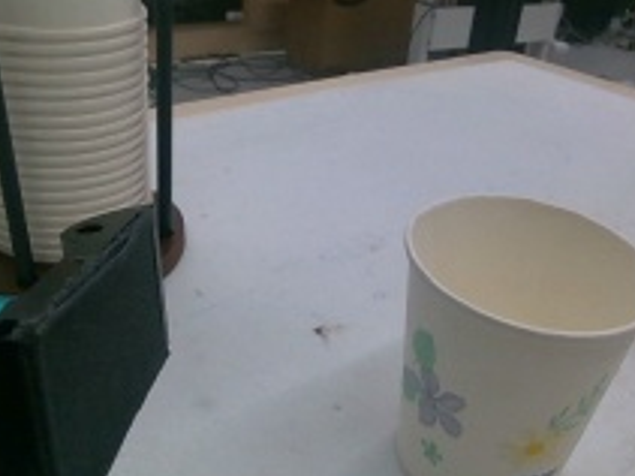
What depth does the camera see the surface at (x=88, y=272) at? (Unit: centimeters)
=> approximately 8.1 cm
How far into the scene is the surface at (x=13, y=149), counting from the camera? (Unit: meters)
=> approximately 0.240 m
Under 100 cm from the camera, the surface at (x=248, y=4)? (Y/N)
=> N
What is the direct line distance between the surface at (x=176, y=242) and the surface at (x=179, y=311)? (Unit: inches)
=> approximately 1.7 in
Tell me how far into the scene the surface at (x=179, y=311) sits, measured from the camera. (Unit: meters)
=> approximately 0.279 m
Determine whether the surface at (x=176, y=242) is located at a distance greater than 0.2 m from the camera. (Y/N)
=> Y
